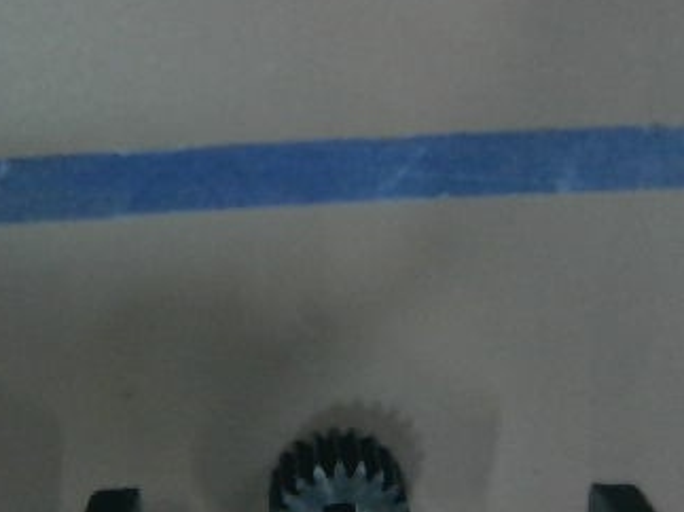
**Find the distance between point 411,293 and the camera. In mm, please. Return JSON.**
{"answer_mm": 155}

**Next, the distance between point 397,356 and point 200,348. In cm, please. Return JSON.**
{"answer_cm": 3.1}

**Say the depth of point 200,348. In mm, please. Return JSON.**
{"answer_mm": 155}

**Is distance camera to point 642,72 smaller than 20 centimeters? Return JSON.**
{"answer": true}

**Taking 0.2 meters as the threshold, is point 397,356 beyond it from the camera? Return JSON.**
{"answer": false}

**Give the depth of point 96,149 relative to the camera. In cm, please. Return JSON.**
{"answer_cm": 14.2}

